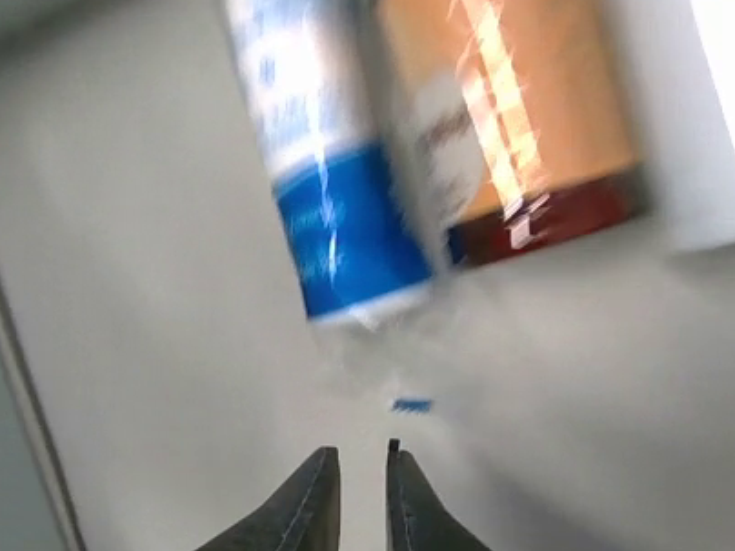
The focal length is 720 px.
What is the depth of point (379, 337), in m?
0.20
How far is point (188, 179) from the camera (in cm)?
20.4
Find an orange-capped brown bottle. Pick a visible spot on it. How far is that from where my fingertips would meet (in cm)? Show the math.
Where the fingertips would meet: at (361, 465), depth ≈ 14.9 cm
Orange-capped brown bottle: at (492, 24), depth ≈ 13.6 cm
Ahead = object depth − fingertip depth = 13.6 − 14.9 = -1.3 cm
Right of the fingertips ≈ 2.5 cm
Down from the fingertips ≈ -8.6 cm
Distance = √(ahead² + right² + down²) = √((-1.3)² + 2.5² + (-8.6)²) = 9.0 cm
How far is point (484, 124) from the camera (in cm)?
13.9
